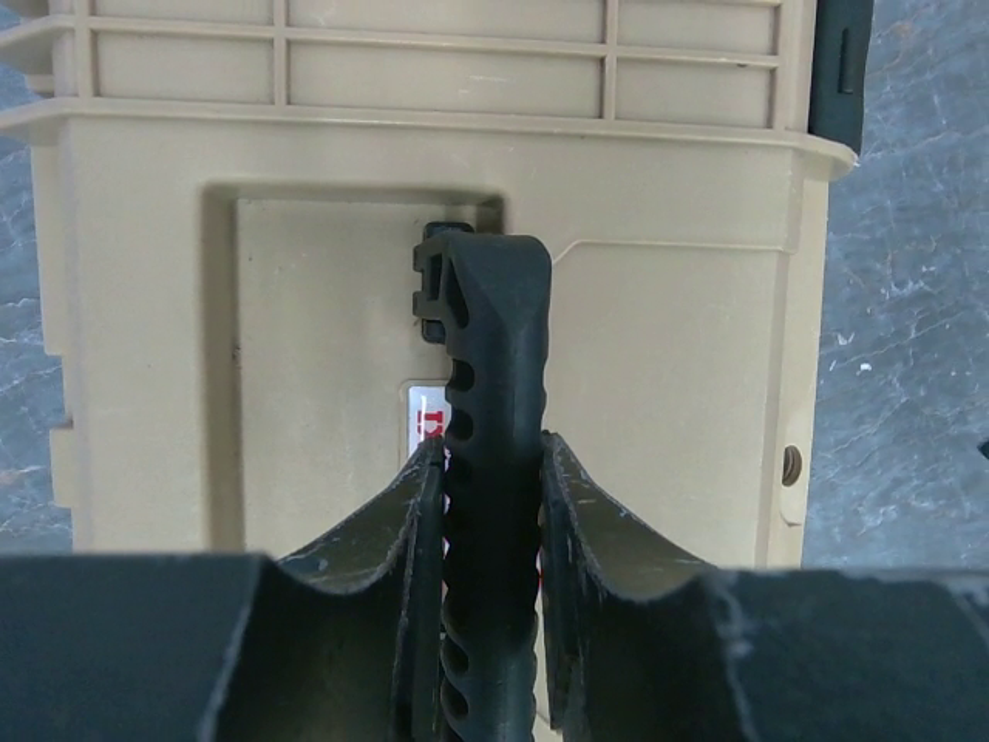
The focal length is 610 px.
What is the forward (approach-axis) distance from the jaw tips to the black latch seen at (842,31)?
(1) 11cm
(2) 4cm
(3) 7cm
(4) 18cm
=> 1
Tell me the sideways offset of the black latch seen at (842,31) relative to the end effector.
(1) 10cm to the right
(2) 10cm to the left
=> 1
